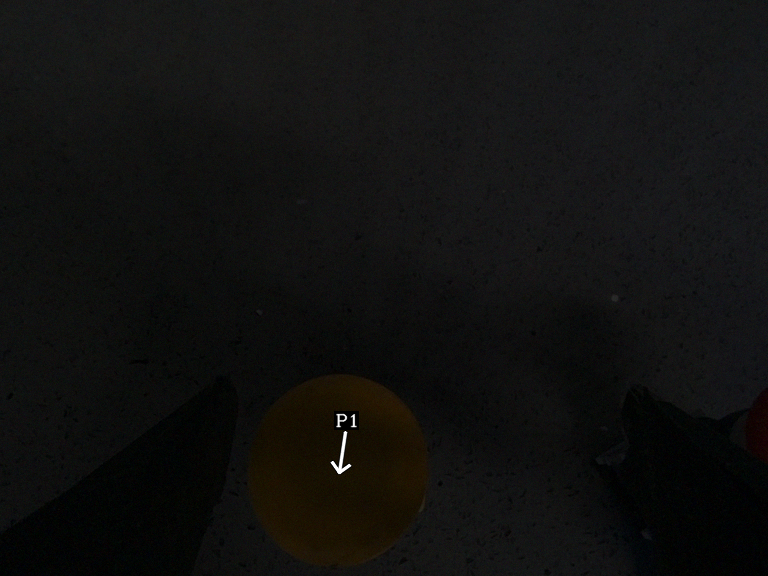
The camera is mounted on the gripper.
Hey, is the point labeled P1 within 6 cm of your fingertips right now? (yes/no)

Yes.

